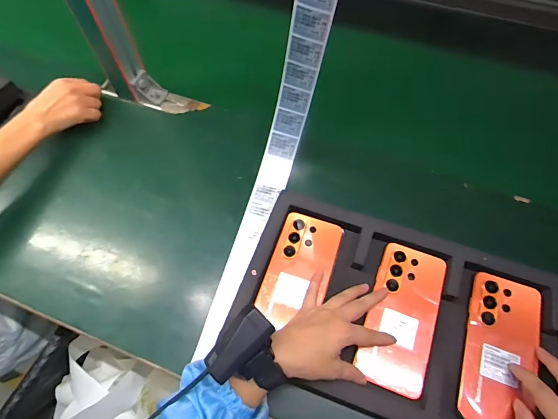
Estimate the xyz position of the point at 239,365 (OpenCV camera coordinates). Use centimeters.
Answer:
(-3.6, 14.3, 33.0)

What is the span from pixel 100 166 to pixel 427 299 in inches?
20.14

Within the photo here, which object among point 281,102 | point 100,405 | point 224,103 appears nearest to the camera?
point 281,102

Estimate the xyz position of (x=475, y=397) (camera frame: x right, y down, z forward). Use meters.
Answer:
(0.214, 0.205, 0.392)

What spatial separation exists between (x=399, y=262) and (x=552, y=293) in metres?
0.18

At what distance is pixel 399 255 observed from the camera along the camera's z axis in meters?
0.46

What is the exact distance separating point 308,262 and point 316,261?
0.01 m

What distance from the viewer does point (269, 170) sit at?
53.9 centimetres

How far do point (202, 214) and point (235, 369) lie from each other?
9.77 inches

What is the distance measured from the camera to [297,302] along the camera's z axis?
44.1 cm

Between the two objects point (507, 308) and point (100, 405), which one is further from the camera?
point (100, 405)

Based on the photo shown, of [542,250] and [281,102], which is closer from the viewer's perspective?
[281,102]

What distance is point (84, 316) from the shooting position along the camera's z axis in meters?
0.45

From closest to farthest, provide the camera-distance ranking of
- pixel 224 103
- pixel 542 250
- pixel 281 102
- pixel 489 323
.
pixel 489 323 → pixel 281 102 → pixel 542 250 → pixel 224 103

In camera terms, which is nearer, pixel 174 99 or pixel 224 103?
pixel 174 99

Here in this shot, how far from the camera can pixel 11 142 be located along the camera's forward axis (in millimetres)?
506

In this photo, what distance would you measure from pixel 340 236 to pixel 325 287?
73mm

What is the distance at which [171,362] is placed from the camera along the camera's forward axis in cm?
43.4

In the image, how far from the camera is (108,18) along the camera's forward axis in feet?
1.66

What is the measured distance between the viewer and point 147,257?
48.9cm

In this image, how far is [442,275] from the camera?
45.1 cm

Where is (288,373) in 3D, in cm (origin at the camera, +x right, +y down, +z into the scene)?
(0.9, 16.2, 35.6)

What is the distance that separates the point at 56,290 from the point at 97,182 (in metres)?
0.17
